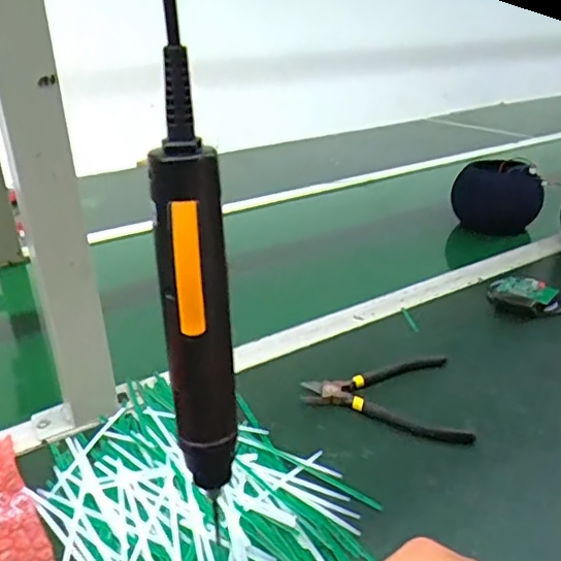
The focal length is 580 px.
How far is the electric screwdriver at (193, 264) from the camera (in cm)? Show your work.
Opposite edges: (177, 45), (217, 543)
True size parallel to the image plane ≈ 23.8 cm
Size in pixels = √((217 − 177)² + (543 − 45)²) = 500 px
Distance = focal length × true size ÷ size in pixels = 580 × 23.8 ÷ 500 = 27.6 cm
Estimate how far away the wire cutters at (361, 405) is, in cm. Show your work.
Opposite edges: (300, 384), (475, 439)
True size parallel to the image plane ≈ 16.7 cm
Size in pixels = √((475 − 300)² + (439 − 384)²) = 183 px
Distance = focal length × true size ÷ size in pixels = 580 × 16.7 ÷ 183 = 52.9 cm
